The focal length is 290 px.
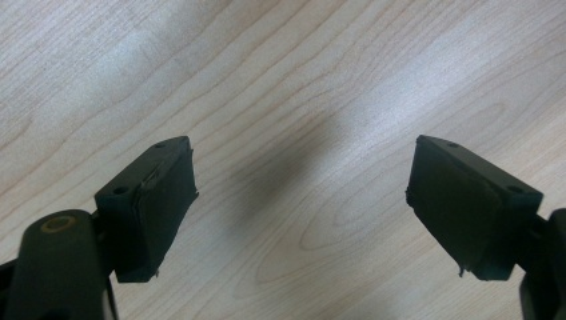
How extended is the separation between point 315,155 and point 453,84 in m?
0.076

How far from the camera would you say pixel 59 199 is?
138 mm

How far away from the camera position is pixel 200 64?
0.429 ft

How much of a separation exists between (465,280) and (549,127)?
0.307 ft

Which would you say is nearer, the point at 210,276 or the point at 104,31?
the point at 104,31

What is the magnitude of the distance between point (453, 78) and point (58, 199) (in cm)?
20.0

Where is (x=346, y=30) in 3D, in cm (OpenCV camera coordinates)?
(2.9, -6.0, 13.3)

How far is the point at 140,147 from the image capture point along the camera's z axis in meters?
0.136

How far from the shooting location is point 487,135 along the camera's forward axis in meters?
0.148

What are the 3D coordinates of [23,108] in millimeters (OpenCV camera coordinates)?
(-117, -23, 129)

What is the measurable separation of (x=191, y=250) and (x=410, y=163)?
0.121 metres

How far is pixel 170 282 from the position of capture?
0.496 feet

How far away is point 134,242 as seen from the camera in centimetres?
7.2

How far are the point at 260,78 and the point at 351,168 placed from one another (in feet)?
0.206

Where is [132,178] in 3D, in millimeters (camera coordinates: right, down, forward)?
(-40, 5, 76)

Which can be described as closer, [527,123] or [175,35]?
[175,35]

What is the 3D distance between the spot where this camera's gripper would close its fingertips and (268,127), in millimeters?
35

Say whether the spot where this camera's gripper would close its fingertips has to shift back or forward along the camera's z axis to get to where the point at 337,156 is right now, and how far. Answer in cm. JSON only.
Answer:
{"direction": "forward", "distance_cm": 3.6}

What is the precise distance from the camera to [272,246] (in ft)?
0.496

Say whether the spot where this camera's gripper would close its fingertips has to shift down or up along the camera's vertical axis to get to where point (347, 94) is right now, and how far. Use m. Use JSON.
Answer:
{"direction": "up", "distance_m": 0.027}

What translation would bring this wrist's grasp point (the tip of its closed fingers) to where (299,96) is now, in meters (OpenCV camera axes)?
(0.003, -0.025, 0.029)

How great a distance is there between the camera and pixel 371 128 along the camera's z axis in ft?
0.468

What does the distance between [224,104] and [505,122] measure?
14.1 cm

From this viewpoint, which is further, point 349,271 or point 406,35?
point 349,271

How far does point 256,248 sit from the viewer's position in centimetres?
15.1
